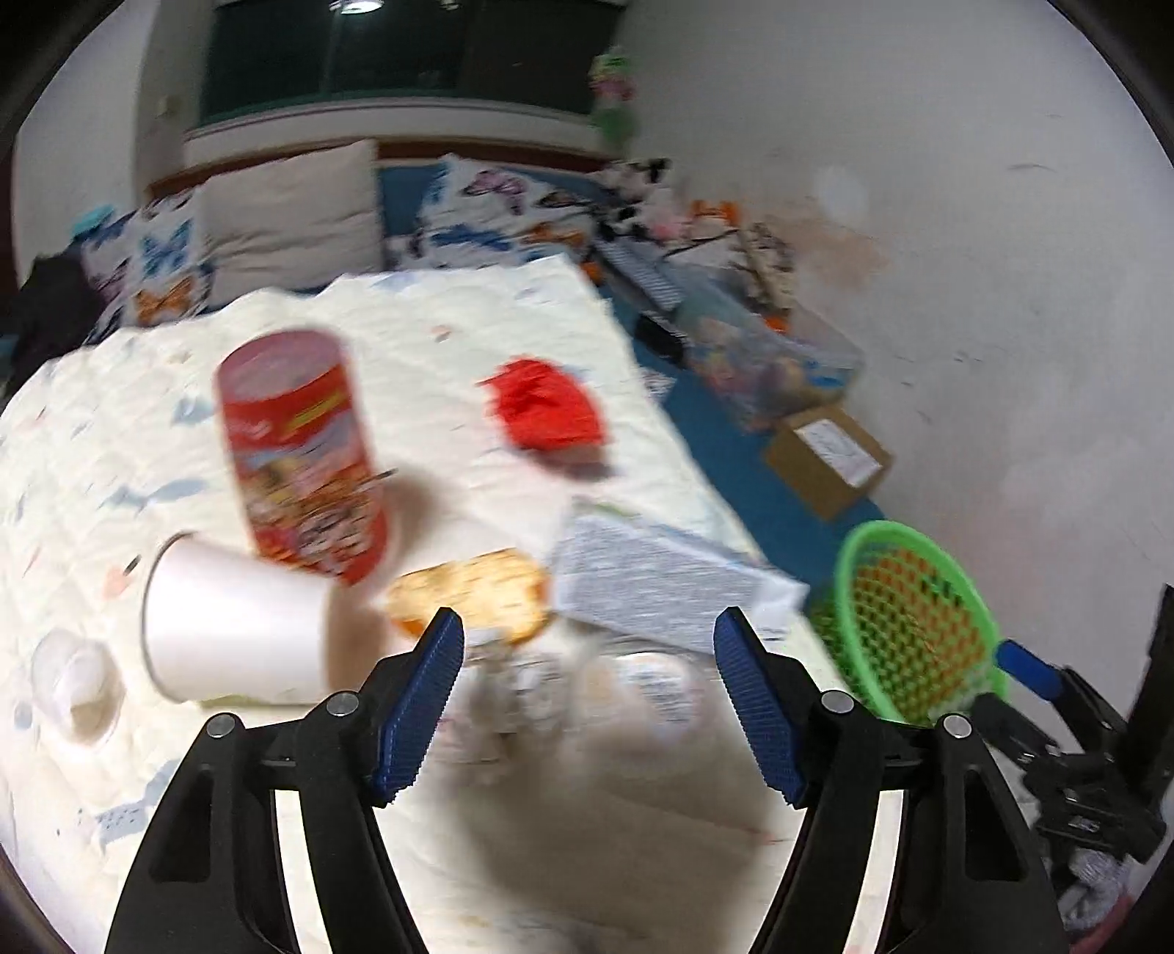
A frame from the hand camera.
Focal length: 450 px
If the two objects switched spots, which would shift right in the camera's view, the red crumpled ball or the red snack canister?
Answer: the red snack canister
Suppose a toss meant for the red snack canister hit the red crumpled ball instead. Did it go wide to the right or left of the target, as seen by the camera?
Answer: right
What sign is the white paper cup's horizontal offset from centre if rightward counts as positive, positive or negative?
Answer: negative
